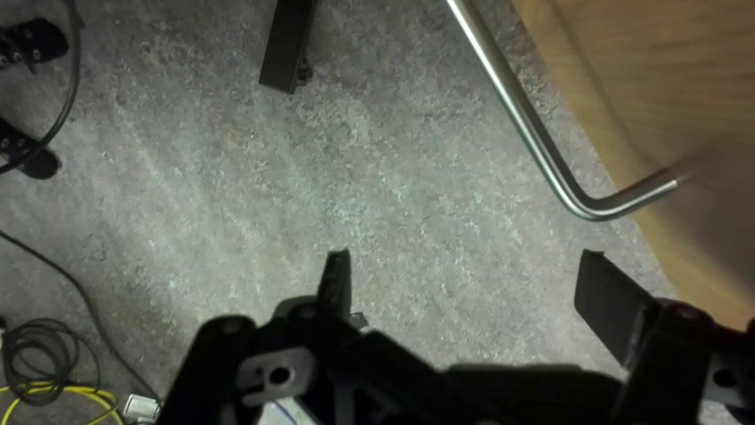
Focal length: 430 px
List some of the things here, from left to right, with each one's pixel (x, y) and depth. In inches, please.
- coiled black cable: [39, 357]; 47.2 in
- yellow cable: [105, 399]; 47.6 in
- black metal bar: [285, 67]; 32.6 in

